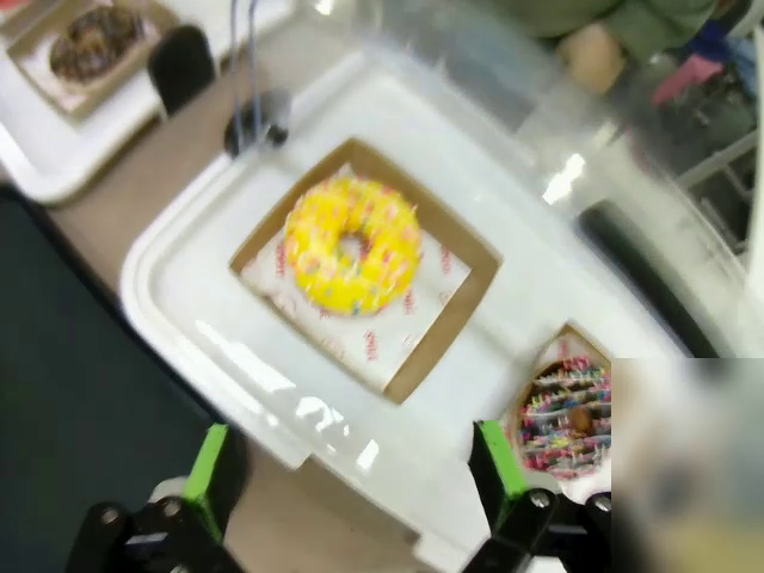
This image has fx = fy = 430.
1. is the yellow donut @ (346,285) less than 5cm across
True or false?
false
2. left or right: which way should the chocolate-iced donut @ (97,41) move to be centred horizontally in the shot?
right
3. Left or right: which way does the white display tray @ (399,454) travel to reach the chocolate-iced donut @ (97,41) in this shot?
left
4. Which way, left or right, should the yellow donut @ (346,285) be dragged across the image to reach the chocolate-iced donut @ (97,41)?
left
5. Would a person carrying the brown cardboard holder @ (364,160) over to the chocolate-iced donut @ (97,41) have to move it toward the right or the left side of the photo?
left
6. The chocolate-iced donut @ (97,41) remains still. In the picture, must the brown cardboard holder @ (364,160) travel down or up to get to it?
up
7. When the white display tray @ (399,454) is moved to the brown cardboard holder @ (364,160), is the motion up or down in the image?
up
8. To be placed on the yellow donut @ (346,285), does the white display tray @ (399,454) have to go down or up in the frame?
up
